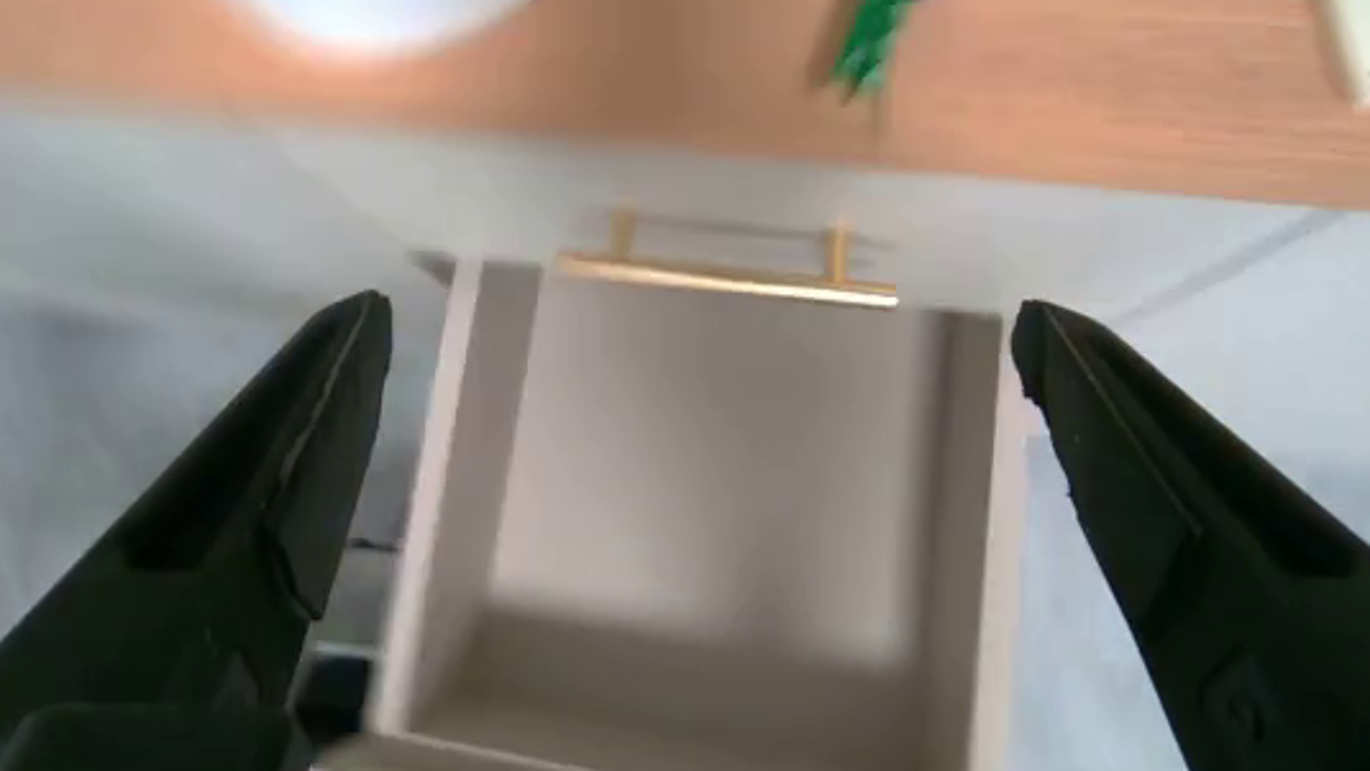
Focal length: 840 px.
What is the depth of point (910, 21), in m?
0.227
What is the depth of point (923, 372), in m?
0.634
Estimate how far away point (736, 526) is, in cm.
62.8
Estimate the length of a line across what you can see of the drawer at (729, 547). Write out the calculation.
Real size: about 34.4 cm
Opposite edges: (413, 514), (1014, 578)
Size in pixels = sqrt((1014 - 413)^2 + (578 - 514)^2) = 604 px
